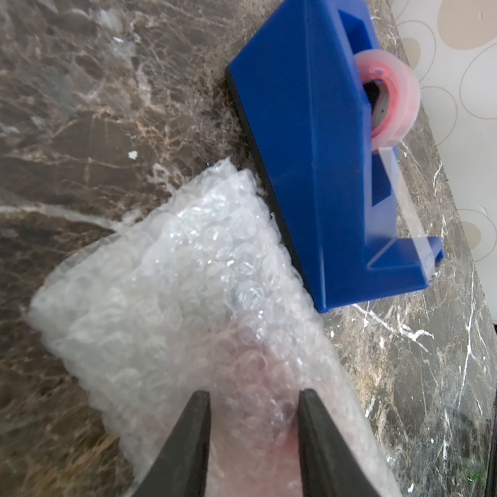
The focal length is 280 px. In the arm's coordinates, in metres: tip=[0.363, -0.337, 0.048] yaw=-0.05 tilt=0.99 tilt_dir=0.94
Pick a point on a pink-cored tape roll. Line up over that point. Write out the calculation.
Pink-cored tape roll: pixel (380, 68)
Spot straight below the gripper: (252, 405)
Gap right in the image ≈ 0.042 m
Gap up in the image ≈ 0.132 m
Image right, in the arm's axes = (cos(yaw), sin(yaw)) = (cos(-0.05), sin(-0.05)) = (0.999, -0.050)
Image up, in the arm's axes = (-sin(yaw), cos(yaw)) = (0.050, 0.999)
Move = gap right × image right + gap up × image up = 0.042 × (0.999, -0.050) + 0.132 × (0.050, 0.999) = (0.049, 0.130) m
New position = tip + move = (0.363, -0.337) + (0.049, 0.130) = (0.412, -0.207) m
Distance to move = √(0.049² + 0.130²) = 0.139 m
Lined up before the move (within 0.02 m)? 0.139 ≥ 0.02, so no
